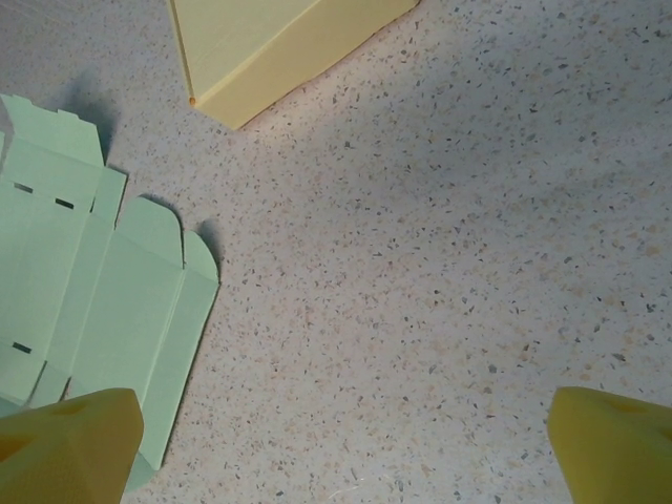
how far ahead of the gripper tips is the green paper at pixel (x=106, y=305) along its axis
Measure in inches.
Answer:
around 8.9 inches
The green paper at pixel (x=106, y=305), left of the hand or right of it?
Answer:
left
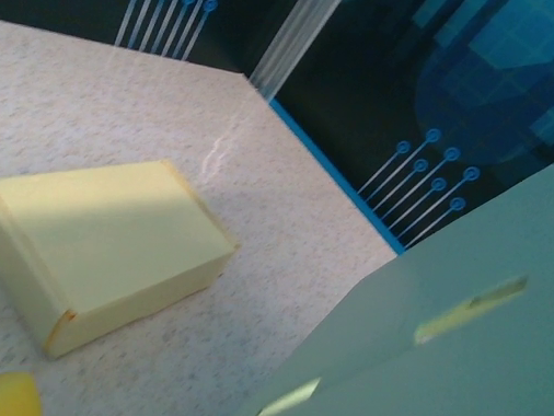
how far ahead of the gripper tips is the box at pixel (x=92, y=249) along its axis
Measure in inches.
Answer:
around 6.2 inches
The box at pixel (x=92, y=249), left of the hand or right of it?
Answer:
left
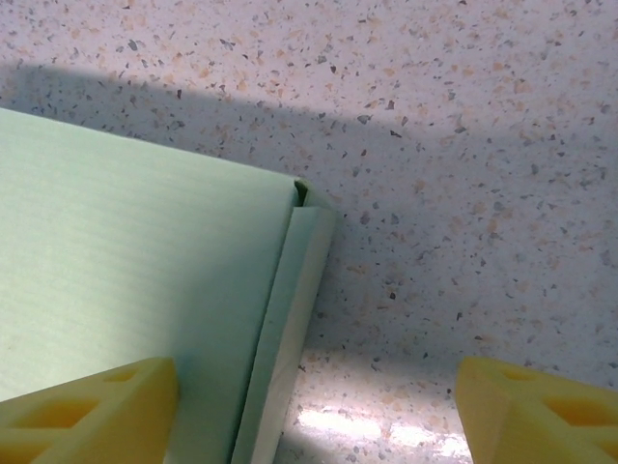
how far ahead of the gripper tips is the box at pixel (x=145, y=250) along its axis
Measure in inches.
Answer:
around 0.8 inches
The box, left of the hand or right of it?
Answer:
left
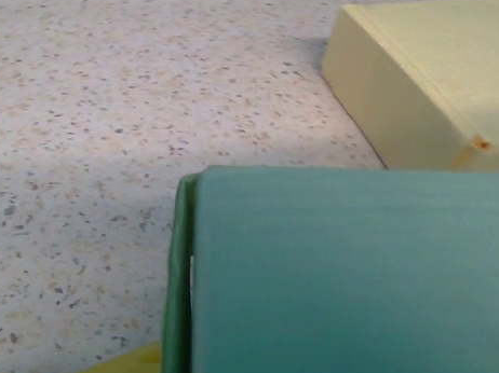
how far ahead of the gripper tips is the yellow box at pixel (x=435, y=78) along its axis
Measure in inches.
Answer:
around 4.4 inches
The yellow box at pixel (x=435, y=78), left of the hand or right of it?
Answer:
right
